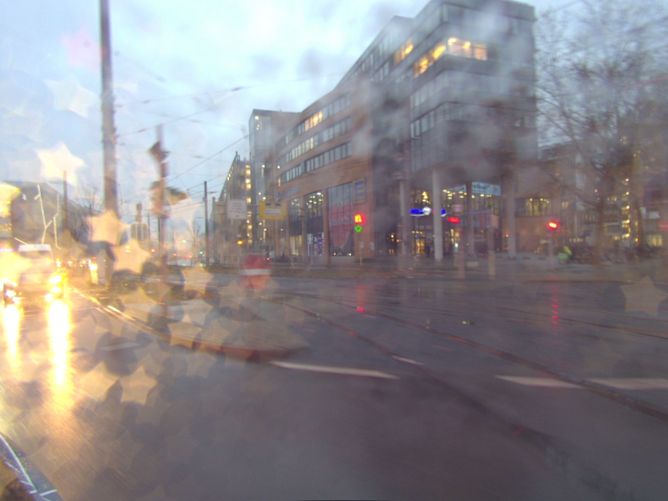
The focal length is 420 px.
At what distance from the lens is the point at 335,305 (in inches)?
495

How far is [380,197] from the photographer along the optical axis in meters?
56.0

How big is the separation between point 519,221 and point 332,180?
119 ft

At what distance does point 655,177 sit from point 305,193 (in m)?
46.2

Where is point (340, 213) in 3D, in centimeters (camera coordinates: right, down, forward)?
(88, -493, 5737)

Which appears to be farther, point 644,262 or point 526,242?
point 526,242

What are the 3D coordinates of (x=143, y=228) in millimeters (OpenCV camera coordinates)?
(-11406, -1312, 25252)

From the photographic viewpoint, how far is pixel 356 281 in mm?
22613

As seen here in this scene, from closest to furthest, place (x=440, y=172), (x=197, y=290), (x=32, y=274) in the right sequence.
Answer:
(x=32, y=274), (x=197, y=290), (x=440, y=172)

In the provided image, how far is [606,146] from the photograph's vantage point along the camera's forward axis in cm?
3218

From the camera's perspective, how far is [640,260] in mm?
28635

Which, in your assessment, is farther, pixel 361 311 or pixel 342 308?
pixel 342 308

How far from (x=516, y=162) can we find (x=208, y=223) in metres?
31.9

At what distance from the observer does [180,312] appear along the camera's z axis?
11.1 meters

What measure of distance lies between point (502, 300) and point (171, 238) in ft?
180

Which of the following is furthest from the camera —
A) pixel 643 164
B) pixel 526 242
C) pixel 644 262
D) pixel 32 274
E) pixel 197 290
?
pixel 526 242

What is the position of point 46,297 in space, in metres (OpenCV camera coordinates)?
(-10.11, 1.62, 14.98)

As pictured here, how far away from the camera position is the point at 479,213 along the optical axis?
2232 cm

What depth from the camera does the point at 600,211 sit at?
31873mm

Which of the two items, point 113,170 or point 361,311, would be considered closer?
point 361,311

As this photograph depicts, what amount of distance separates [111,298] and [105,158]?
530 cm

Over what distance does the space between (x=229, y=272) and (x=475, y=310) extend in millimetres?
32007

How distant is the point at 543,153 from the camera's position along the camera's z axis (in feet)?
100
